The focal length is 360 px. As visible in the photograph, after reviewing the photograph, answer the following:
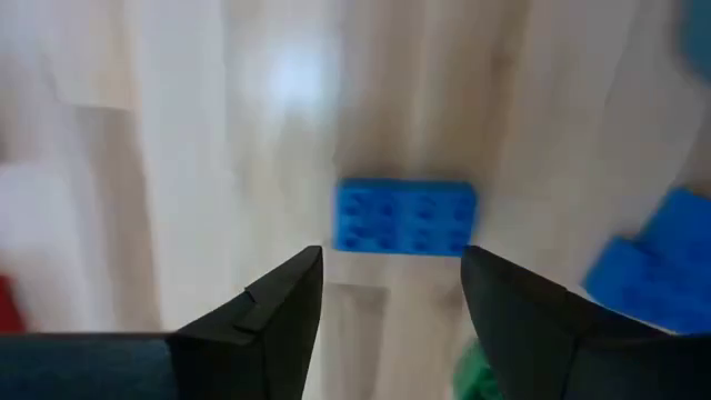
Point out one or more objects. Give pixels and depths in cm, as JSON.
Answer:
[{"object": "small blue brick", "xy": [406, 218], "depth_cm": 16.5}]

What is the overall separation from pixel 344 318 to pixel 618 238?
0.488 ft

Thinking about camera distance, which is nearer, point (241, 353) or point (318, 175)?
point (241, 353)

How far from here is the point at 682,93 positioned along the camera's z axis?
0.524ft

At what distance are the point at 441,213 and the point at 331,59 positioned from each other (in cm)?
8.5

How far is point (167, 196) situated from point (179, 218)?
1.3 cm

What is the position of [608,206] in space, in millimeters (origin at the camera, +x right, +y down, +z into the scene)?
(126, 1, 180)

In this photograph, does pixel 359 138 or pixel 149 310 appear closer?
pixel 359 138

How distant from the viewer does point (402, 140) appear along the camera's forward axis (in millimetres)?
171

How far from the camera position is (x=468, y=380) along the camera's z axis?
19.4 centimetres

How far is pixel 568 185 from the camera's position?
0.177 meters

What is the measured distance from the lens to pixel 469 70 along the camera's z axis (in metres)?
0.159

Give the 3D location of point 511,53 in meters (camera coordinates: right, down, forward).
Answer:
(0.067, -0.065, 0.156)

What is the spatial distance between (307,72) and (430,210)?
0.083 meters

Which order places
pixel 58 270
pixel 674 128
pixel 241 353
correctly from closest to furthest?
1. pixel 241 353
2. pixel 674 128
3. pixel 58 270

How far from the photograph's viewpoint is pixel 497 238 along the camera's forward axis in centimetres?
18.9

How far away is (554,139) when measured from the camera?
169mm

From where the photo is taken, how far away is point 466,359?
0.199 metres
